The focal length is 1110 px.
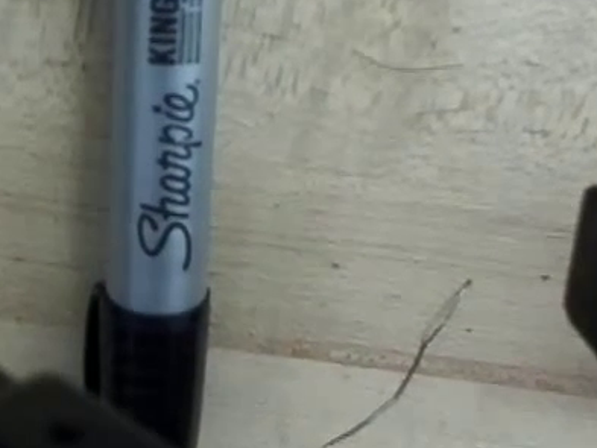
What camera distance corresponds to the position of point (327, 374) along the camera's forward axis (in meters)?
0.27

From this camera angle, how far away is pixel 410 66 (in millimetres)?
240

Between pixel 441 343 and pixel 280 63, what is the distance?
0.08 metres

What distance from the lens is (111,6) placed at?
21.9cm

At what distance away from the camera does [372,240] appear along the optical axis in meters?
0.26

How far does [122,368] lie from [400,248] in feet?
0.22

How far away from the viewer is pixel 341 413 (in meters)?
0.28

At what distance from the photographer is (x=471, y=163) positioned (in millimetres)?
253

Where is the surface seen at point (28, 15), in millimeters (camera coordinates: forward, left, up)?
(215, 54, 41)

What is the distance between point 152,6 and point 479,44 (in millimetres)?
75

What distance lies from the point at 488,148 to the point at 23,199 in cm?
10.0

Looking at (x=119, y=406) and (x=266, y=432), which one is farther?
(x=266, y=432)

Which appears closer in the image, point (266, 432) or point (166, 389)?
point (166, 389)

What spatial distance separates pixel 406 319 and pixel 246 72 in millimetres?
72

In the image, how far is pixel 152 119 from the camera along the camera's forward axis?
0.690 ft

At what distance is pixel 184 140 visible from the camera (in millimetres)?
213

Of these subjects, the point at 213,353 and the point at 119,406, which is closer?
the point at 119,406

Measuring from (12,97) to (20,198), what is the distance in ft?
0.07

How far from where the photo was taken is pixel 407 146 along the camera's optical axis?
24.8 centimetres

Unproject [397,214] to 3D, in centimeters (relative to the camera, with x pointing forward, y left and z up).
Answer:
(25.5, -2.1, 0.2)

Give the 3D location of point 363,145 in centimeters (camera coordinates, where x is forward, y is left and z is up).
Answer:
(24.5, -1.3, 1.7)
